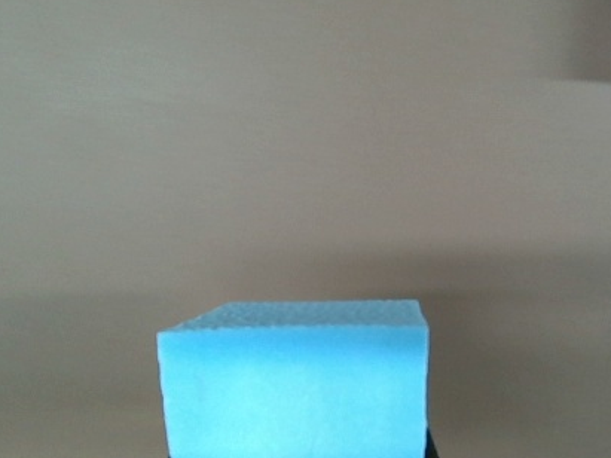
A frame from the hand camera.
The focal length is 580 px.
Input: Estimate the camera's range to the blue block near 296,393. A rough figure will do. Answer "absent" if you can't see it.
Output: 0.12 metres.
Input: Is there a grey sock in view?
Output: No.
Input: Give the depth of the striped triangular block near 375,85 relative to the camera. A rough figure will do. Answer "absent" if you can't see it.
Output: absent
